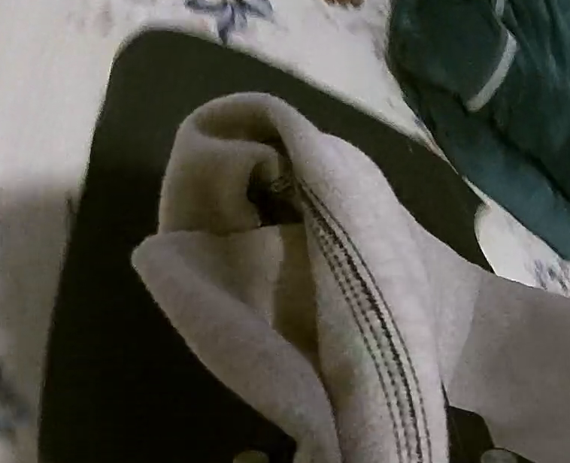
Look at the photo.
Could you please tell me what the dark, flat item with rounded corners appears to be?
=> A dark board or mat
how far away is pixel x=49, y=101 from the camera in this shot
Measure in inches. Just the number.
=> 10.6
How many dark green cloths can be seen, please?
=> One
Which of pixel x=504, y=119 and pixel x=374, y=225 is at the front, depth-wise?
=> pixel x=374, y=225
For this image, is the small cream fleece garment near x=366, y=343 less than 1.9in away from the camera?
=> nope
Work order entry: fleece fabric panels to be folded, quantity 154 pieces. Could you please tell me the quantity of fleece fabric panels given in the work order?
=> 154 pieces
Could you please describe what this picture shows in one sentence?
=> A beige piece of fabric with dark stitched lines lies bunched up on a dark board with rounded corners, with a dark green cloth at the upper right and a pale floral-patterned surface underneath.
